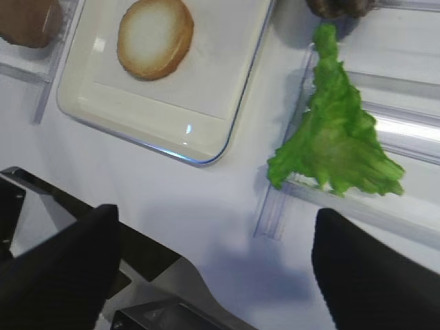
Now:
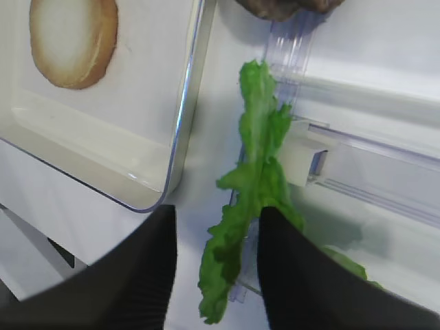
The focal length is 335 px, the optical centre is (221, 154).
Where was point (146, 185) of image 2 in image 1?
[199, 151]
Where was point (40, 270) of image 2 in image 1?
hidden
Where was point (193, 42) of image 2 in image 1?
[257, 42]
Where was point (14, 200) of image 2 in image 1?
[61, 176]
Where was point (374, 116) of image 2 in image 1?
[381, 92]
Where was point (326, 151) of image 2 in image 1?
hidden
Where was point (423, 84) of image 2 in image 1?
[412, 71]
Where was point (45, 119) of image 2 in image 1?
[111, 105]
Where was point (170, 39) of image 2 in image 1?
[234, 44]
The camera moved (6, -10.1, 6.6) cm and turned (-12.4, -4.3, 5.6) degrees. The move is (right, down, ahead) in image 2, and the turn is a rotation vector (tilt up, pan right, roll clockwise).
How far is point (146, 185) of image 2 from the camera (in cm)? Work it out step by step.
Same point in image 1: (199, 151)
Lens distortion: small
Corrected for the turn = (199, 151) rotated by (12.4, 4.3, -5.6) degrees = (220, 78)
Parallax in y = 78 - 185 = -107 px
Pixels from centre = 78 - 154 = -76 px
Depth = (focal length × move down - pixels from centre × move ahead) / parallax = (335 × (-10.1) - (-76) × 6.6) / (-107) = (-3383.5 - (-501.6)) / (-107) = -2881.9 / (-107) = 26.9 cm
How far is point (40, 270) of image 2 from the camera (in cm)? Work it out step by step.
Same point in image 1: hidden, so can't triangulate
Estimated depth ≈ 47.5 cm
